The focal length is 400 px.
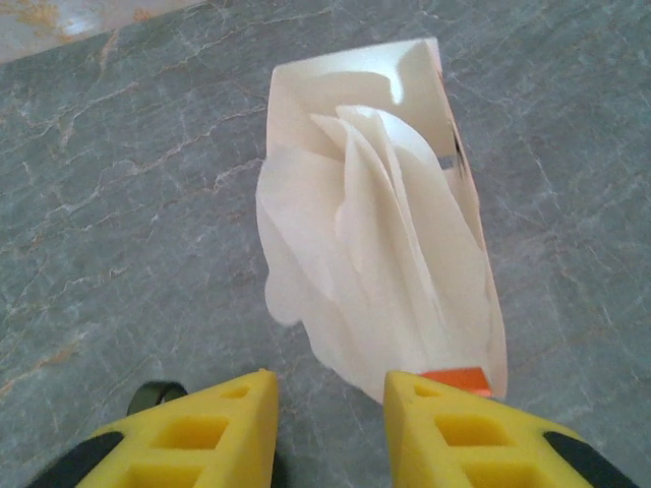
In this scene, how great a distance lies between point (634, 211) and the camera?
220 mm

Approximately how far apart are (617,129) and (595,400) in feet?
0.503

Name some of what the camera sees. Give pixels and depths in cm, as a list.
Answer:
- open filter box [351,86]: 13.0 cm
- fanned paper coffee filters [375,254]: 13.4 cm

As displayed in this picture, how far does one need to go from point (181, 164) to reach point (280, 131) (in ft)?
0.565

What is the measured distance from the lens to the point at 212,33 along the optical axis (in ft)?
0.987

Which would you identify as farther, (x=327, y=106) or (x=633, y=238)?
(x=633, y=238)

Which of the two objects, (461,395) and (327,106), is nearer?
(461,395)

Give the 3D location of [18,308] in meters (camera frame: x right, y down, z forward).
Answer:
(-0.219, 0.048, 0.278)

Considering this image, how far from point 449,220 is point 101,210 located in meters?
0.254

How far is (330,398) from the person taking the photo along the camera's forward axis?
0.744ft

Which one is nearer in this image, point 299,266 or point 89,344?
point 299,266

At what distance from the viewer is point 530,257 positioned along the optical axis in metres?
0.224

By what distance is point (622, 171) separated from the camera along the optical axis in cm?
22.6

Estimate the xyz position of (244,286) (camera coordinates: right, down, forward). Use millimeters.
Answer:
(-54, 29, 251)

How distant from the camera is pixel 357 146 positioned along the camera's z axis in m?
0.128

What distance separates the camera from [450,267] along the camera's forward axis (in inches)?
5.40

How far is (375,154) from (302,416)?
6.52 inches

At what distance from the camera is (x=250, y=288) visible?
0.250 metres
